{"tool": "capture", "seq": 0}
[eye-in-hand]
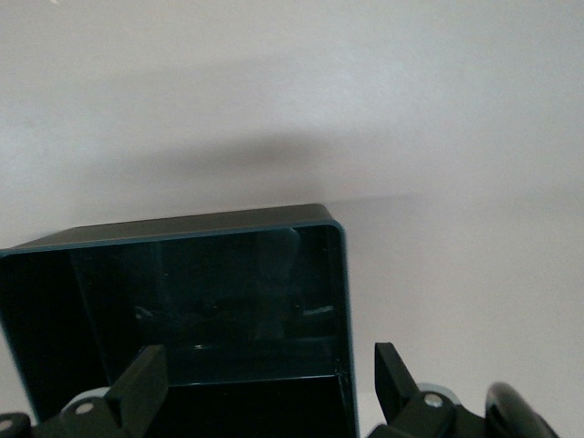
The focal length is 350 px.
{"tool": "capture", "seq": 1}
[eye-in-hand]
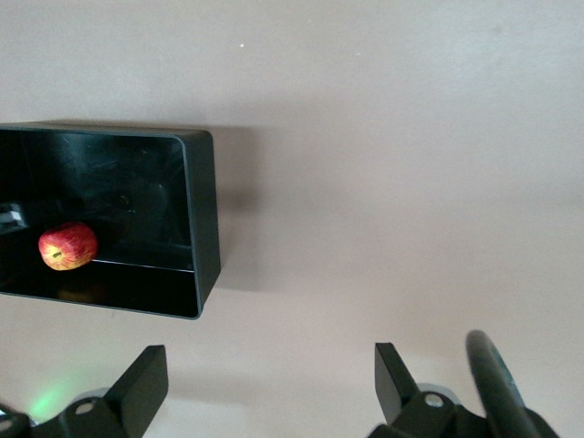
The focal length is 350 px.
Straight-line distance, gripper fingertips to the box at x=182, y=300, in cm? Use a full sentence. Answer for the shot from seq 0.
The distance from the fingertips to the box at x=182, y=300 is 29.1 centimeters.
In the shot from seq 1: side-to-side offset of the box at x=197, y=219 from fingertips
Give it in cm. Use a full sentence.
To be in line with the box at x=197, y=219, the fingertips should slide 10.1 centimeters left.
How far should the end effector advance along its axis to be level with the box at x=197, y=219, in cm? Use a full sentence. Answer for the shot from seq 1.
In the gripper's forward direction, the gap from the tips to the box at x=197, y=219 measures 26.1 centimeters.
